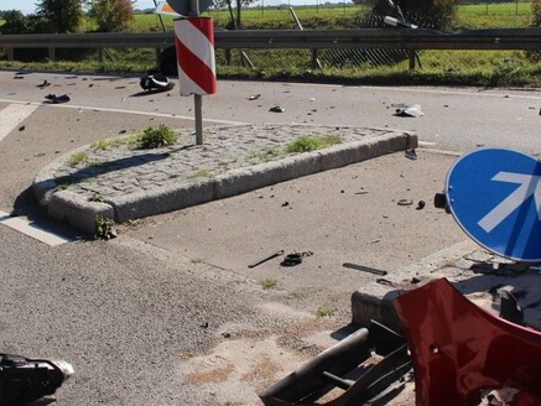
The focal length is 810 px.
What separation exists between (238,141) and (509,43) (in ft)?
25.7

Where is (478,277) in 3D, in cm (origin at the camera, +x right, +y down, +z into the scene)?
(106, 38, 414)

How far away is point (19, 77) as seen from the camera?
18.9 meters

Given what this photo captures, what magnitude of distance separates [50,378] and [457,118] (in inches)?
285

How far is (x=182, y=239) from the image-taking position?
18.9ft

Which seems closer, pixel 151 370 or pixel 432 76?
pixel 151 370

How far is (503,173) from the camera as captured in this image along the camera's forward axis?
3.66m

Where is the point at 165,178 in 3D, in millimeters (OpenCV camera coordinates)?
(-887, -204, 6795)

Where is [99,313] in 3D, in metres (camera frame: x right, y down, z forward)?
(-0.94, 0.61, 4.46)

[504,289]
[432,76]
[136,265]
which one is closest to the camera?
[504,289]

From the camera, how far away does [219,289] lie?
4.76m

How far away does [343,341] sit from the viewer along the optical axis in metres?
3.56

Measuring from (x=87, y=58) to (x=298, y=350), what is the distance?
891 inches

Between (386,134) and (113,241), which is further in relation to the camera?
(386,134)

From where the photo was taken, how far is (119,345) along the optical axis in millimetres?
4046

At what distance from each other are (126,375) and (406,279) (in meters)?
1.50

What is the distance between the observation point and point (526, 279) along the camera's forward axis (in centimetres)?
395

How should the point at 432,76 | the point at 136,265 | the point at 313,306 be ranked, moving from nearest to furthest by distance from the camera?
the point at 313,306
the point at 136,265
the point at 432,76

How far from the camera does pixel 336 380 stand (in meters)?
3.35

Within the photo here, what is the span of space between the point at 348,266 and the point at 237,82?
11.0 meters

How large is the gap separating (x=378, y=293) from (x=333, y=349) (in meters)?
0.62

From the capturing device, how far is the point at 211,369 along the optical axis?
12.3 feet
